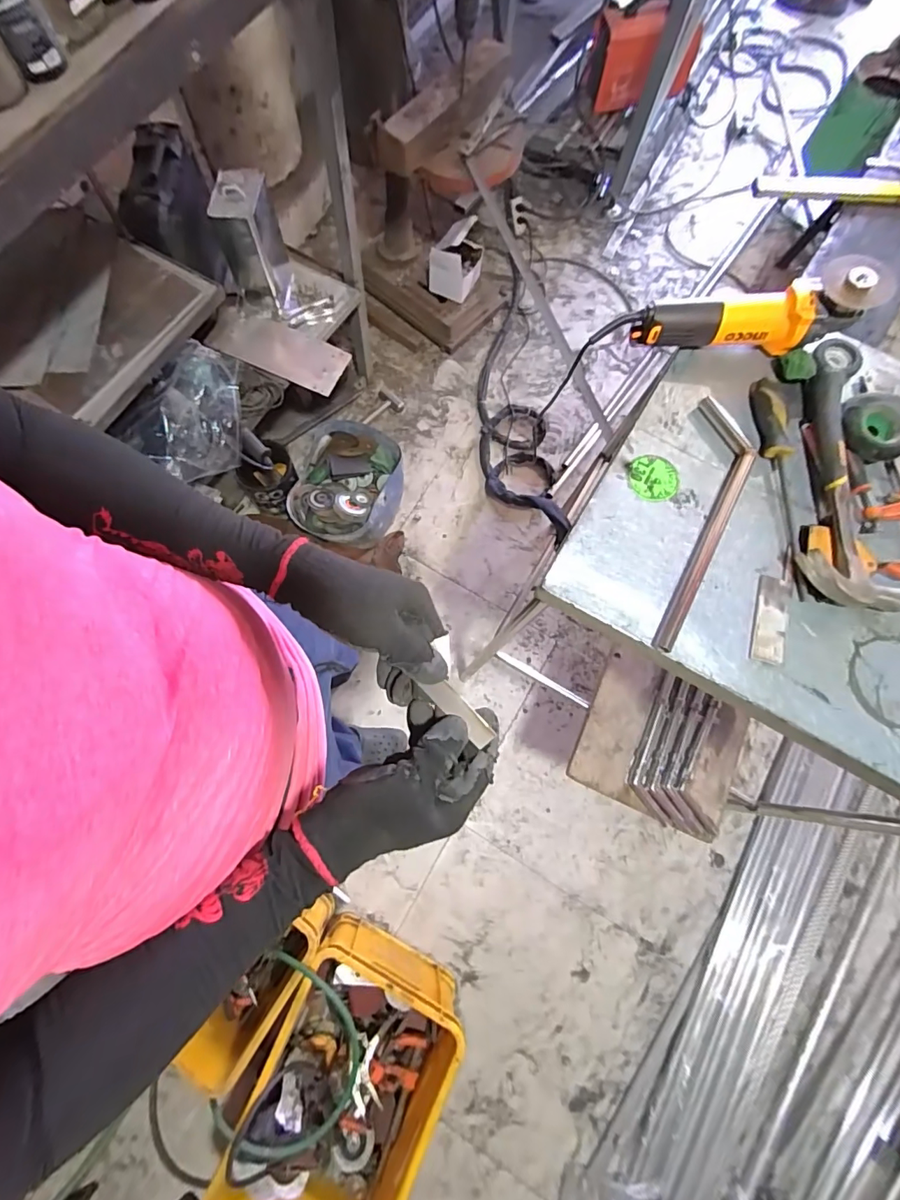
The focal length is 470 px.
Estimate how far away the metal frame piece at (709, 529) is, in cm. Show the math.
Edge pixels: (714, 400), (665, 651)
True size ~ 32.1 cm
Apparent size = sqrt((714 - 665)**2 + (651 - 400)**2) = 256 px
Depth = focal length * true size / apparent size = 470 * 32.1 / 256 = 58.9 cm
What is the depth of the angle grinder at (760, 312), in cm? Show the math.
Edge pixels: (631, 340), (891, 275)
True size ~ 35.7 cm
Apparent size = sqrt((891 - 631)**2 + (340 - 275)**2) = 268 px
Depth = focal length * true size / apparent size = 470 * 35.7 / 268 = 62.6 cm
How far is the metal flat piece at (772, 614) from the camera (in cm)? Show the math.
Edge pixels: (776, 577), (764, 663)
True size ~ 10.5 cm
Apparent size = sqrt((776 - 764)**2 + (663 - 577)**2) = 87 px
Depth = focal length * true size / apparent size = 470 * 10.5 / 87 = 56.7 cm
